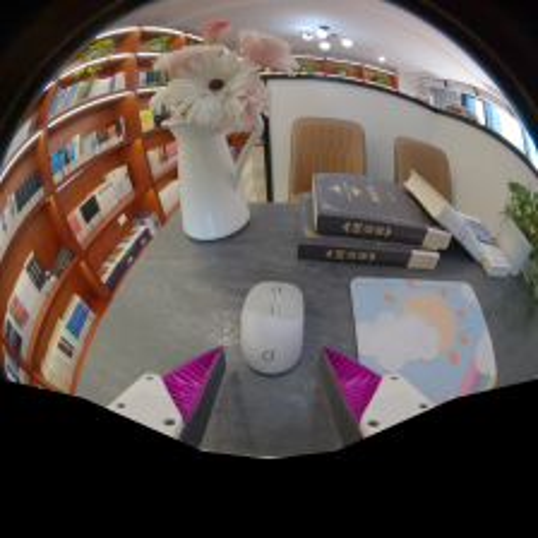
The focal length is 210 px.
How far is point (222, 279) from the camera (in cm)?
28.3
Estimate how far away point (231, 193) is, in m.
0.320
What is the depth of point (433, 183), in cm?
73.5
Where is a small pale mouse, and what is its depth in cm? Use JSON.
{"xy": [272, 313], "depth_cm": 19.6}
